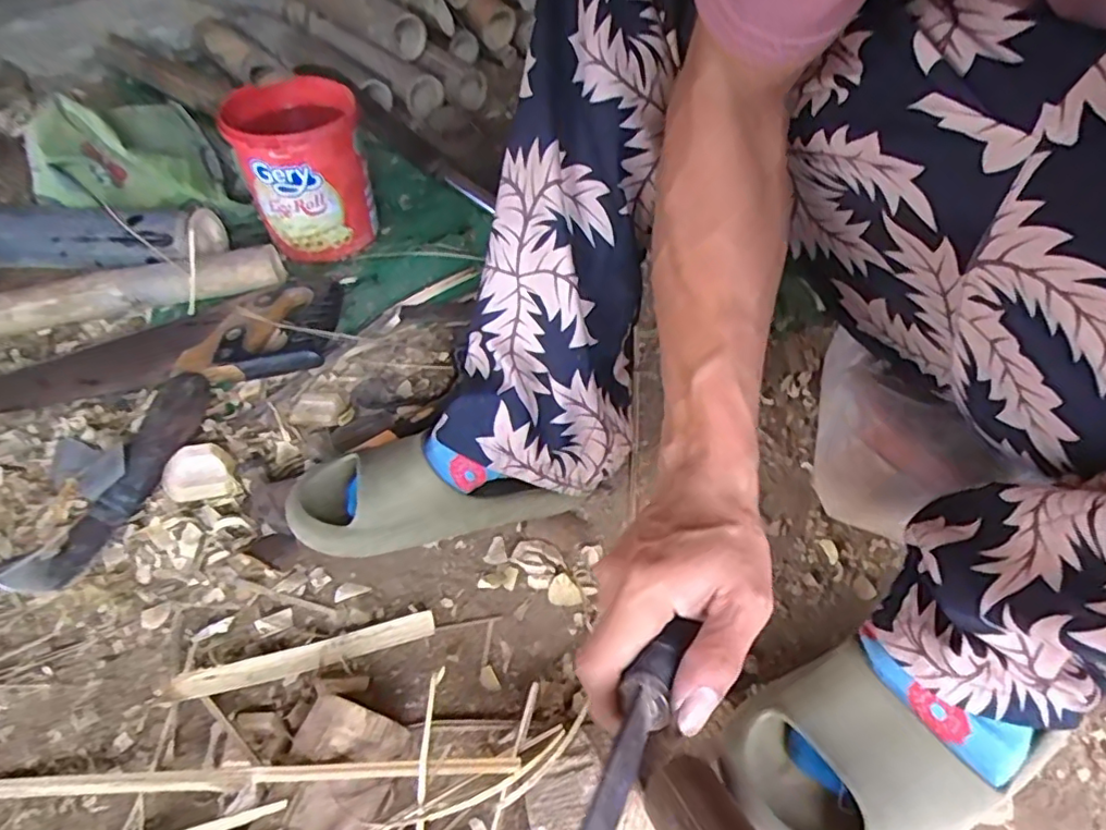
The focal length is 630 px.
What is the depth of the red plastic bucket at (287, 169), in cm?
73.0
